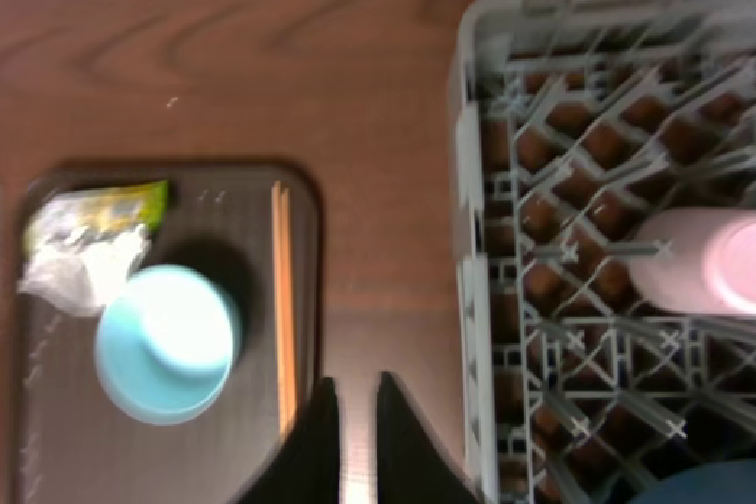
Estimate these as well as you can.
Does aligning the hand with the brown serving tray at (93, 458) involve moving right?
no

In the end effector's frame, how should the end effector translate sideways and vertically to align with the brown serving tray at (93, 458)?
left: 0.239 m, down: 0.293 m

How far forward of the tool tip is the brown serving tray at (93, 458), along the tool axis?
about 0.238 m

